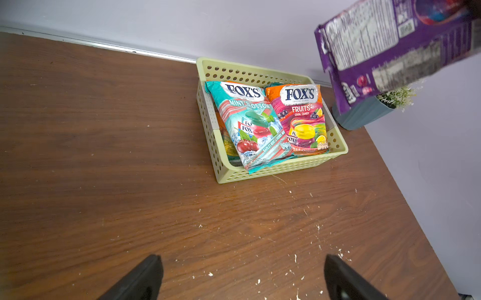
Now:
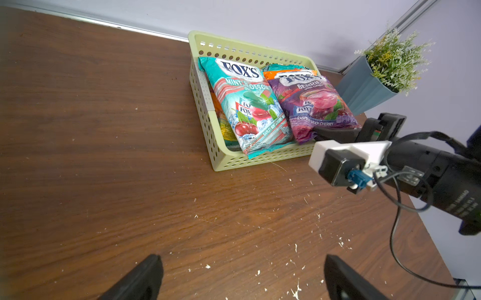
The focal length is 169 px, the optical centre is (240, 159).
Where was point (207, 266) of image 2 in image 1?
[210, 274]
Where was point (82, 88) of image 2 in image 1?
[101, 108]
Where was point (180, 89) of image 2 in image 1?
[187, 107]
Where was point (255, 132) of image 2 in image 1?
[256, 149]
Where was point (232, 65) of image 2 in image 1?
[235, 87]
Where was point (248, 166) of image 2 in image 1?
[250, 179]
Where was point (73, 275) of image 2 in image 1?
[89, 278]
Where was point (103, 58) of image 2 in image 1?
[120, 81]
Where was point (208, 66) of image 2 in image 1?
[214, 89]
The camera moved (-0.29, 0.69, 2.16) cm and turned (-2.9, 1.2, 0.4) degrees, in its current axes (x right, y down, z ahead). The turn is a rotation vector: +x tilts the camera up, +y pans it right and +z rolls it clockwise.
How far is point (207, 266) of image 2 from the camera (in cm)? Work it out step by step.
Match in image 1: (210, 274)
Lens distortion: small, but non-square pixels can throw off triangulation
Depth ≈ 23.8 cm
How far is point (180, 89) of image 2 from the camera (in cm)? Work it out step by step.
Match in image 1: (187, 107)
Lens distortion: small
With the camera's turn undone = (187, 107) rotated by (2.9, -1.2, -0.4) degrees = (182, 97)
Disparity in y = 97 - 89 = 8 px, too small to triangulate
Depth ≈ 33.4 cm
